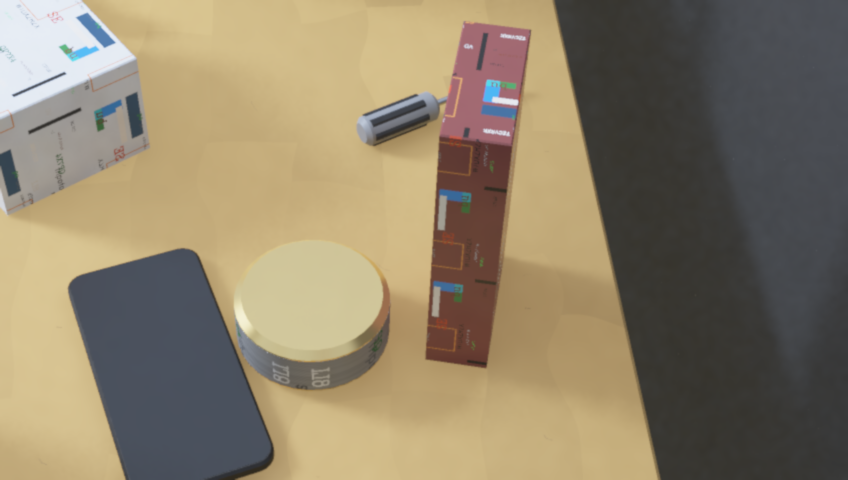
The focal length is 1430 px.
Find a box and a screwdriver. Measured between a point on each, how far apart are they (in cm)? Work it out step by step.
Box: pixel (474, 190), depth ≈ 68.6 cm
Screwdriver: pixel (398, 118), depth ≈ 89.4 cm
Difference across the image ≈ 6.6 cm
Depth difference = 89.4 − 68.6 = 20.8 cm
Total distance = √(difference across the image² + depth difference²) = √(6.6² + 20.8²) = 21.8 cm
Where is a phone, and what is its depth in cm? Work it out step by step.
Position in the image: (169, 371)
Edge pixels: (99, 395), (236, 352)
Span in pixels = √((236 − 99)² + (395 − 352)²) = 144 px
Physical span ≈ 7.6 cm
Distance from the camera = focal length × physical span ÷ span in pixels = 1430 × 7.6 ÷ 144 = 75.5 cm
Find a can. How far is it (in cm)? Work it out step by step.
Position in the image: (312, 315)
Edge pixels: (235, 315), (389, 315)
Span in pixels = 389 − 235 = 154 px
Physical span ≈ 8.3 cm
Distance from the camera = focal length × physical span ÷ span in pixels = 1430 × 8.3 ÷ 154 = 77.1 cm
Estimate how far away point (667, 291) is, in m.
1.153
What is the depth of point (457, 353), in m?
0.783
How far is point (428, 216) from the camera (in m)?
0.864
